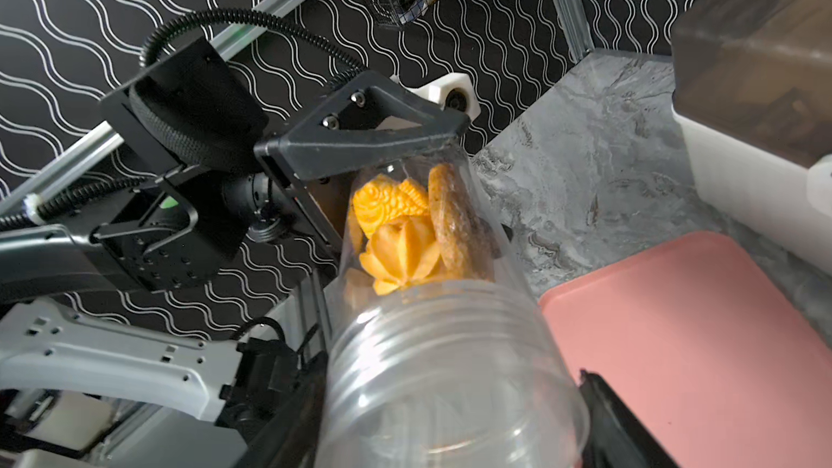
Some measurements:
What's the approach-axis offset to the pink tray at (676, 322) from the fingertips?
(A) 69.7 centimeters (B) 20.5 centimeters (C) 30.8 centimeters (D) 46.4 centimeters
B
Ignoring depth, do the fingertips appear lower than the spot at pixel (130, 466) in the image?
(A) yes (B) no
B
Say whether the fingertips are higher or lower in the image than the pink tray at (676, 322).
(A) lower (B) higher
A
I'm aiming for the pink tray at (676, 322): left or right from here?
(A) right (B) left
A
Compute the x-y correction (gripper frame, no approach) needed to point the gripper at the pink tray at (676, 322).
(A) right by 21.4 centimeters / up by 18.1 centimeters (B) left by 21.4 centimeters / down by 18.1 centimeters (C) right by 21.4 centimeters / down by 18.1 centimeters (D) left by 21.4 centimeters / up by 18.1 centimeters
C
